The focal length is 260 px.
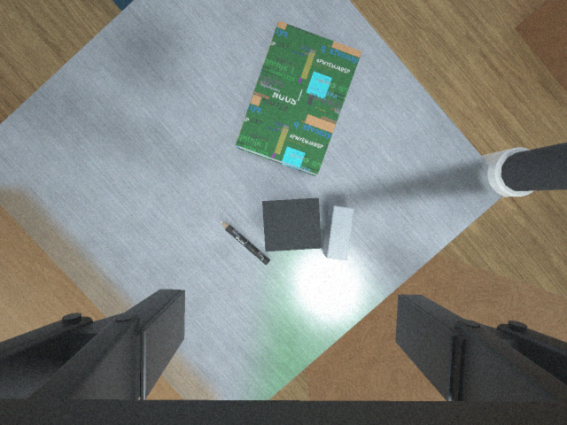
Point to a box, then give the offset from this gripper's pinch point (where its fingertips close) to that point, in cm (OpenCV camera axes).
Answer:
(291, 224), offset (0.9, -2.7, 29.4)

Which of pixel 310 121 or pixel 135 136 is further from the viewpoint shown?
pixel 135 136

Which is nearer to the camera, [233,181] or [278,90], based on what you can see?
[278,90]

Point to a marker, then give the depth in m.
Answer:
(245,243), 0.486 m

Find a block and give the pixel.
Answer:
(337, 232)

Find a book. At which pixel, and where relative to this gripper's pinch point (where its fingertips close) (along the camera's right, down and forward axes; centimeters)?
(298,98), offset (2.2, -24.3, 34.1)

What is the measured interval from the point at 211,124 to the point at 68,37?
1.438 meters

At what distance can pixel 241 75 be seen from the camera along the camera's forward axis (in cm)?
48.7

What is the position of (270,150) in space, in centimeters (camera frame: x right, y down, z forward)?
(-2.3, -10.9, 45.9)

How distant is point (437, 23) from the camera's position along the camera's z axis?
1323mm

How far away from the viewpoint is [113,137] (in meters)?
0.490

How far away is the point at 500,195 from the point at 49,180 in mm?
855

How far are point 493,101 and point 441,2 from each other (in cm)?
56.5

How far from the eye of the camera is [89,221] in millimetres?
496

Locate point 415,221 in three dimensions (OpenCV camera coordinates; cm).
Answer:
(25.3, 1.8, 50.1)

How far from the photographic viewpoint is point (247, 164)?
0.494 metres

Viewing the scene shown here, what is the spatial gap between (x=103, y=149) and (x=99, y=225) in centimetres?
14.4

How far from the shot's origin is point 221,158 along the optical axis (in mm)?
493

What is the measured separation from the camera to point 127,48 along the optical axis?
0.484m

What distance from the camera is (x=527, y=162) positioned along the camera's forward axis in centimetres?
42.6
